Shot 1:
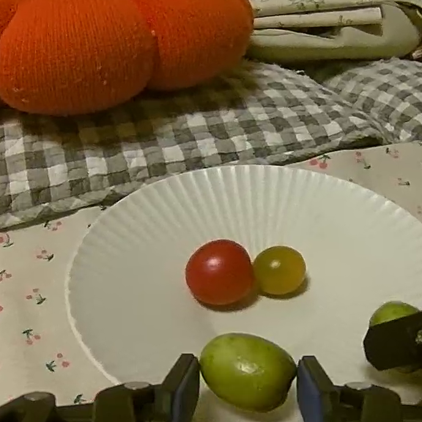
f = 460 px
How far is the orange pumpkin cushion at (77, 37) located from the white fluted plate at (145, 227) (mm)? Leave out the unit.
157
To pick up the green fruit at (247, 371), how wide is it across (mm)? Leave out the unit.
33
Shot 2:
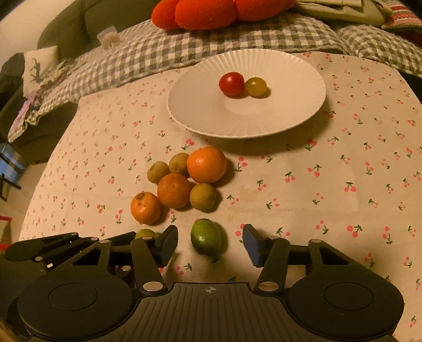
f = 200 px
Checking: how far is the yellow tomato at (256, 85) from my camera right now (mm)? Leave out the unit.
246
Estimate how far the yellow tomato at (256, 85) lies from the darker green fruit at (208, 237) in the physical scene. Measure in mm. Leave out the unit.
209
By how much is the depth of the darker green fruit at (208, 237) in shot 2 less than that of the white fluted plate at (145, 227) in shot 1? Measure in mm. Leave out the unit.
110
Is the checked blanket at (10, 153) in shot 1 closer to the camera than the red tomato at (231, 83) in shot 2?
no
